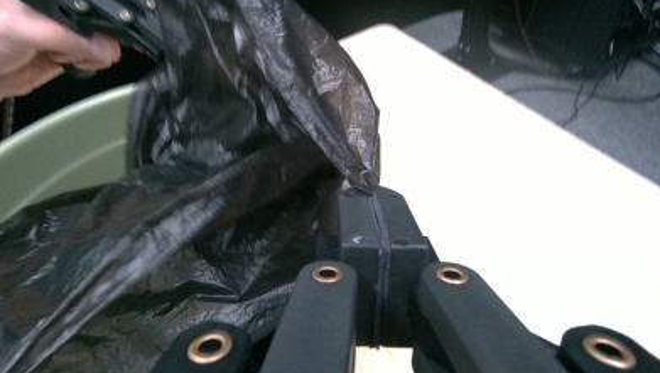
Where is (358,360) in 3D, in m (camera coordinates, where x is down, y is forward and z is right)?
(0.141, 0.296, 0.023)

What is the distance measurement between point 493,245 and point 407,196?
0.097 meters

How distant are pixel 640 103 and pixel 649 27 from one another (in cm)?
32.3

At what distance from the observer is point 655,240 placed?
32.8cm

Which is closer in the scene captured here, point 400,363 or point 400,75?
point 400,363

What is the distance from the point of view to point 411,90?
0.509 m

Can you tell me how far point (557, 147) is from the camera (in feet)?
1.346

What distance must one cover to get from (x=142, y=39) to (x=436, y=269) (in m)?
0.234

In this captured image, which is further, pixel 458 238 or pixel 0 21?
pixel 458 238

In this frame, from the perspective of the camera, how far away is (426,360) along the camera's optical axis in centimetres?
7.1

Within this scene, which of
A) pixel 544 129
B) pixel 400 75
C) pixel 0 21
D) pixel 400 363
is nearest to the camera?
pixel 0 21

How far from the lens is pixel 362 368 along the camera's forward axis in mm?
292

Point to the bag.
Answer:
(345, 145)

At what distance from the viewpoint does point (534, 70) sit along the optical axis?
152.7 centimetres

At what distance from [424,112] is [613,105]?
52.21 inches

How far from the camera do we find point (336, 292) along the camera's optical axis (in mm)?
66

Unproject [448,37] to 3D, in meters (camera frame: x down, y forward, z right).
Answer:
(-0.640, 1.574, 0.508)

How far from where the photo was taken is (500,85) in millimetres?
1496
